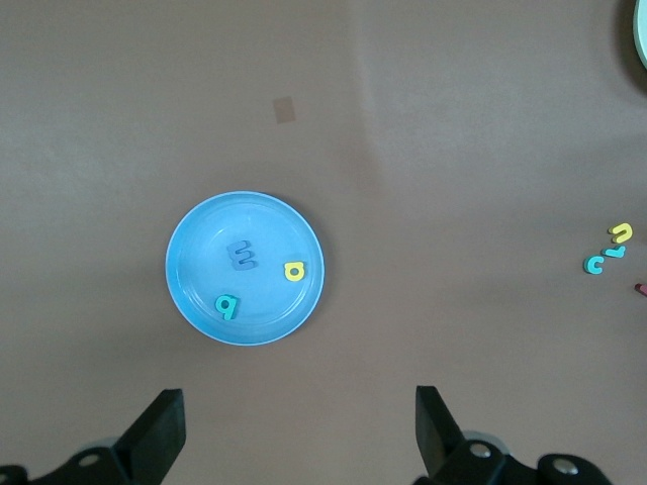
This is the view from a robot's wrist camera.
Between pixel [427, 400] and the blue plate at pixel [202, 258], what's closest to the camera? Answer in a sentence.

Pixel [427, 400] is nearer the lens.

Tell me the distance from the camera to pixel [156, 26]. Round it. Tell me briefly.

Estimated at 0.47 meters.

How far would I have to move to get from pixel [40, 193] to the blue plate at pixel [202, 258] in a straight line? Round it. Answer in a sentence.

They're about 0.22 meters apart.

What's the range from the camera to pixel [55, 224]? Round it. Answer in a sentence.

The depth is 0.50 meters.

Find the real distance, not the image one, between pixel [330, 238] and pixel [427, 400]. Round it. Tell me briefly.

Just about 0.38 meters.

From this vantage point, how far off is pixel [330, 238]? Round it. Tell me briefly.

0.51 meters from the camera.

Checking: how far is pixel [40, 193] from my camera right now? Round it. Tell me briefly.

Roughly 0.49 meters.

